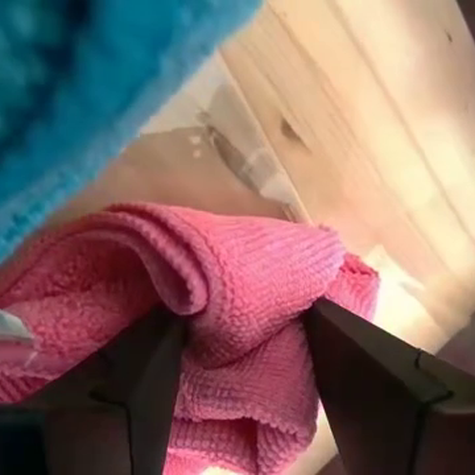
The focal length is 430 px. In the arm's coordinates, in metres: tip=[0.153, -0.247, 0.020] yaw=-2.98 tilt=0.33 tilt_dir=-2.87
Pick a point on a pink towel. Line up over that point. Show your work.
Pink towel: at (240, 283)
Spot straight below the gripper: (252, 313)
Offset right in the image ≈ -0.009 m
Offset up in the image ≈ 0.016 m
Image right, in the arm's axes = (cos(yaw), sin(yaw)) = (cos(-2.98), sin(-2.98)) = (-0.987, -0.161)
Image up, in the arm's axes = (-sin(yaw), cos(yaw)) = (0.161, -0.987)
Move = offset right × image right + offset up × image up = -0.009 × (-0.987, -0.161) + 0.016 × (0.161, -0.987) = (0.011, -0.014) m
New position = tip + move = (0.153, -0.247) + (0.011, -0.014) = (0.164, -0.261) m
Length of the move = √(0.011² + (-0.014)²) = 0.018 m
Lined up already (within 0.02 m)? 0.018 < 0.02, so yes
